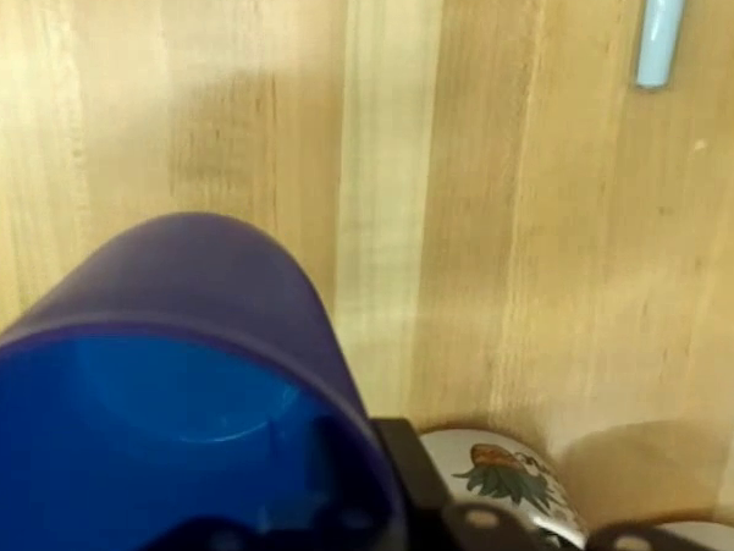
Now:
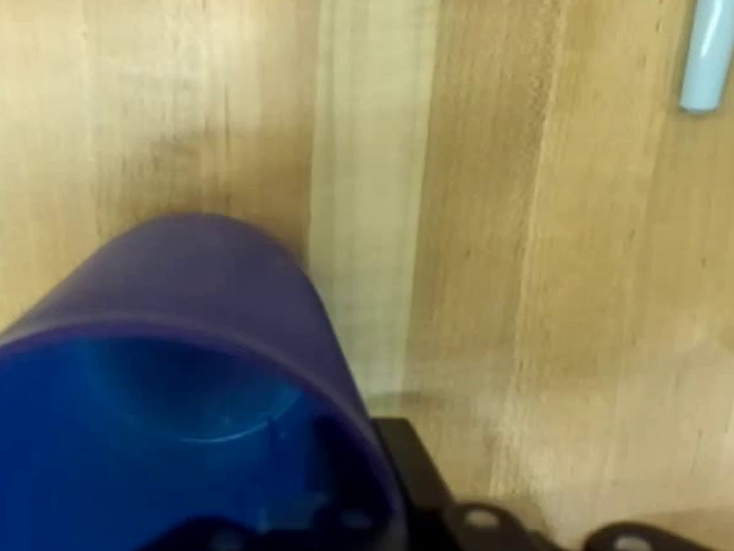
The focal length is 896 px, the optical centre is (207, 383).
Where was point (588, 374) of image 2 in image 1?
[569, 305]
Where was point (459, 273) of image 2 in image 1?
[461, 221]
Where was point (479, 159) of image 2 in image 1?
[476, 128]
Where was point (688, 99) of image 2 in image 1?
[642, 76]
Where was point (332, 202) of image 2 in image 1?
[358, 164]
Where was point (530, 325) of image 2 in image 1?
[520, 264]
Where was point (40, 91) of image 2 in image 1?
[127, 78]
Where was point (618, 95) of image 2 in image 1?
[587, 76]
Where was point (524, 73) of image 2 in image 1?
[511, 59]
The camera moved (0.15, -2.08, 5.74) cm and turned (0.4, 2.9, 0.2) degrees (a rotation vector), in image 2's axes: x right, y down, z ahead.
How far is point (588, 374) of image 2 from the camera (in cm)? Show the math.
Same point in image 1: (569, 305)
Lens distortion: small
Without the rotation = (569, 305) rotated by (-0.4, -2.9, -0.2) degrees = (517, 312)
Disparity in x = 517 − 588 = -71 px
Pixels from centre = 517 − 207 = 310 px
Depth = (focal length × move right − pixels from centre × move ahead) / disparity = (896 × 0.15 − 310 × 5.74) / (-71) = (134.4 − 1779.4) / (-71) = -1645 / (-71) = 23.2 cm
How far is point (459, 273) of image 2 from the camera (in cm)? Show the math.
Same point in image 1: (461, 221)
Lens distortion: small
Without the rotation = (461, 221) rotated by (-0.4, -2.9, -0.2) degrees = (412, 229)
Disparity in x = 412 − 459 = -47 px
Pixels from centre = 412 − 207 = 205 px
Depth = (focal length × move right − pixels from centre × move ahead) / disparity = (896 × 0.15 − 205 × 5.74) / (-47) = (134.4 − 1176.7) / (-47) = -1042.3 / (-47) = 22.2 cm
